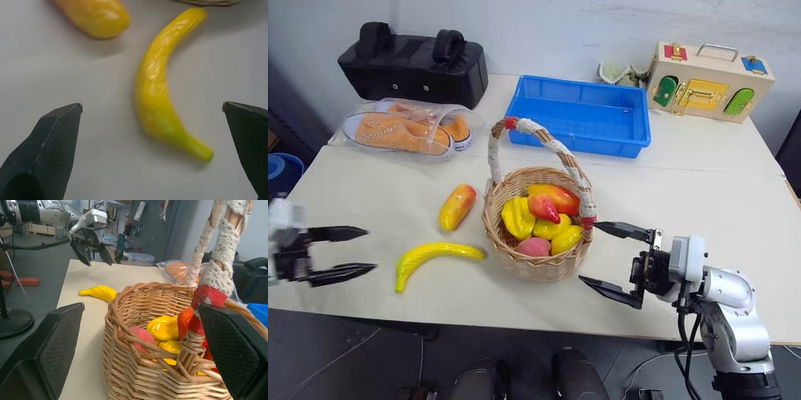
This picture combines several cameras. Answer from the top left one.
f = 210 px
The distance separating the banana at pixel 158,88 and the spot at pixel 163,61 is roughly 2.8 cm.
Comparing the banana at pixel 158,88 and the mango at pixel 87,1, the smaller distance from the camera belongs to the banana.
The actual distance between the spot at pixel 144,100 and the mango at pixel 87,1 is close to 10.9 cm.
